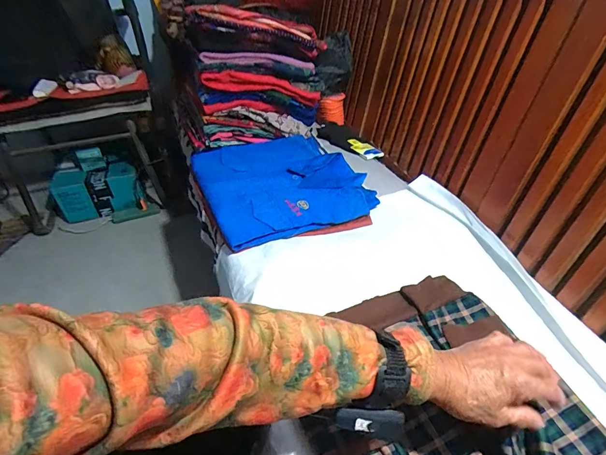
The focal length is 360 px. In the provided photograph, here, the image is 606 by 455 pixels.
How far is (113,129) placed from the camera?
1.15m

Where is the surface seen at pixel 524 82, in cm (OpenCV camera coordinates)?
(37.2, -24.4, 60.5)

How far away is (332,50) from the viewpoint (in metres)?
1.05

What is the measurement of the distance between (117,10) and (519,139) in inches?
57.06

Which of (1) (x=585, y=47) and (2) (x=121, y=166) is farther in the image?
(2) (x=121, y=166)

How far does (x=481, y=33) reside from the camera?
26.50 inches

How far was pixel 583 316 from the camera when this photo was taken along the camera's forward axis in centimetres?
55.0

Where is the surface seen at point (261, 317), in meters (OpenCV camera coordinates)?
(-0.035, 0.076, 0.305)

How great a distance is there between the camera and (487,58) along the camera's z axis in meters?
0.67

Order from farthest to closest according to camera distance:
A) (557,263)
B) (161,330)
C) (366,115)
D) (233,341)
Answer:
1. (366,115)
2. (557,263)
3. (233,341)
4. (161,330)

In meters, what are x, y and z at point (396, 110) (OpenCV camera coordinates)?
(0.244, -0.304, 0.938)

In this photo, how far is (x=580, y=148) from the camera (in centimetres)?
53.5

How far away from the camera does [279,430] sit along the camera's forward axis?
1.445ft

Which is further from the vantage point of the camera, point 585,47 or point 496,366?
point 585,47

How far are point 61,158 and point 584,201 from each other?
4.848 ft

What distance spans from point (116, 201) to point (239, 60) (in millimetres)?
812

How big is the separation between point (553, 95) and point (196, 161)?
72.3cm

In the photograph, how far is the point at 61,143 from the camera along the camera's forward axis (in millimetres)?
1178

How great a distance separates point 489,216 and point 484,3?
39.2 centimetres

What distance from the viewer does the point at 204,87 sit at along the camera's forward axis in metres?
0.81

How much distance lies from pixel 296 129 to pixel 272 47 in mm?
207

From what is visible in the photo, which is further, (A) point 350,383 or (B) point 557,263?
(B) point 557,263

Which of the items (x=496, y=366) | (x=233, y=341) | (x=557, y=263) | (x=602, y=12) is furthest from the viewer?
(x=557, y=263)
